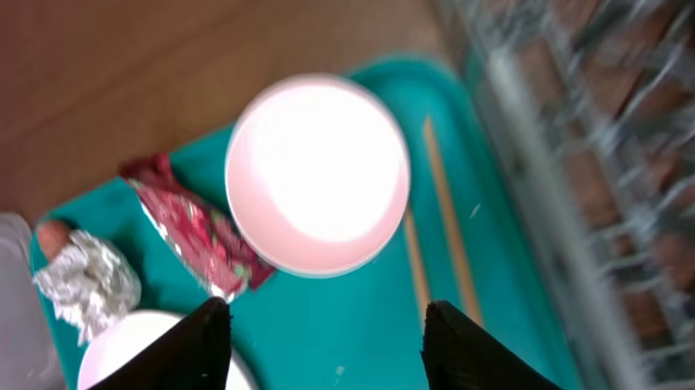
Relative to the red wrapper, is steering to the left a move away from or toward it? Format: JSON
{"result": "toward"}
If this image were projected onto a see-through screen, is the red wrapper on the right or left for viewers behind the screen? Format: JSON
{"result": "right"}
